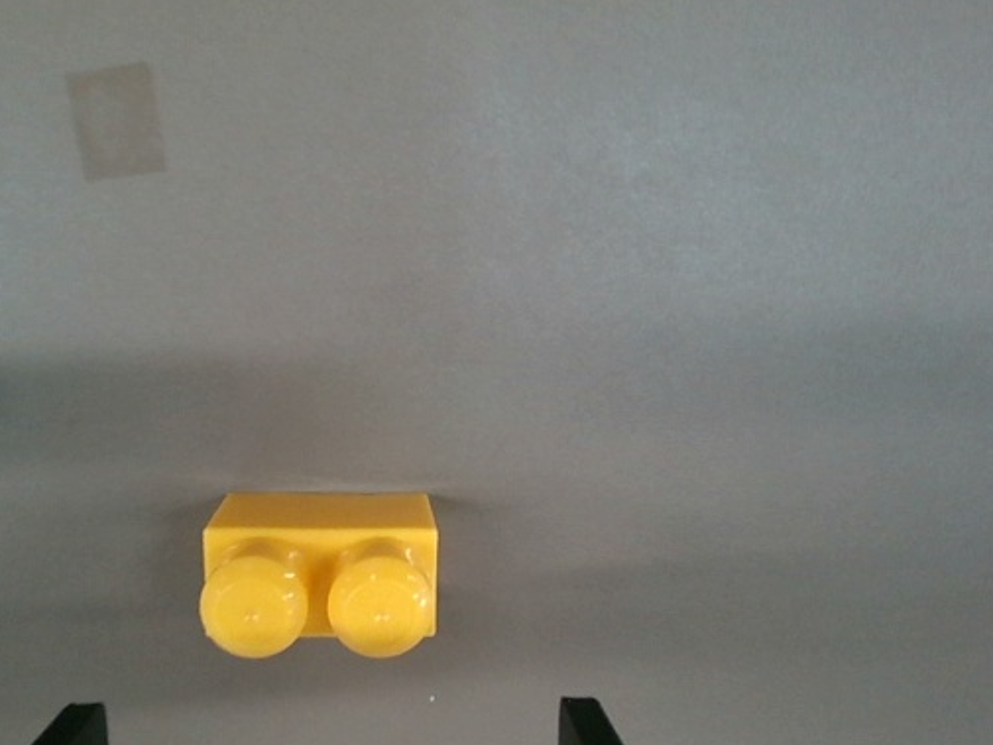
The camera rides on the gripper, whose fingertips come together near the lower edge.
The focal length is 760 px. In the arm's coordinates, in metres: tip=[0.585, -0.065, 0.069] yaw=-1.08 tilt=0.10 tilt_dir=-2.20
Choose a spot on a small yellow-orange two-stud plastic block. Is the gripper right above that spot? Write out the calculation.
Small yellow-orange two-stud plastic block: at (297, 565)
Where the gripper would land: (339, 654)
Error right in the picture ≈ -0.011 m
Error up in the picture ≈ 0.020 m
Picture right, in the arm's axes = (cos(yaw), sin(yaw)) = (cos(-1.08), sin(-1.08)) = (0.471, -0.882)
Picture up, in the arm's axes = (-sin(yaw), cos(yaw)) = (0.882, 0.471)
Move = error right × picture right + error up × picture up = -0.011 × (0.471, -0.882) + 0.020 × (0.882, 0.471) = (0.012, 0.019) m
New position = tip + move = (0.585, -0.065) + (0.012, 0.019) = (0.597, -0.046) m
Distance to move = √(0.012² + 0.019²) = 0.022 m
Lined up (within 0.02 m)? 0.022 ≥ 0.02, so no
